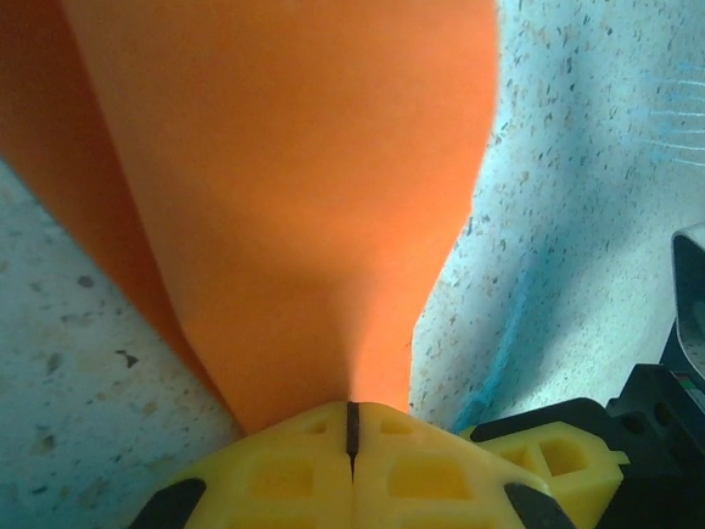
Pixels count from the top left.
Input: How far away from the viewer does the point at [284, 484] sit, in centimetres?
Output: The camera is 7.2 centimetres from the point at [284, 484].
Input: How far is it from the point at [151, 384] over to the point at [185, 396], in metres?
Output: Somewhere around 0.006 metres.
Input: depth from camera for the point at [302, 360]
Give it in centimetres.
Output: 8.2 centimetres from the camera.
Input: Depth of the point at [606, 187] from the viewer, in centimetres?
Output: Its depth is about 18.8 centimetres.
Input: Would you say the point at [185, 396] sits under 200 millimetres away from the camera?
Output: yes
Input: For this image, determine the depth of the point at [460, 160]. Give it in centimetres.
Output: I'd estimate 9.9 centimetres.
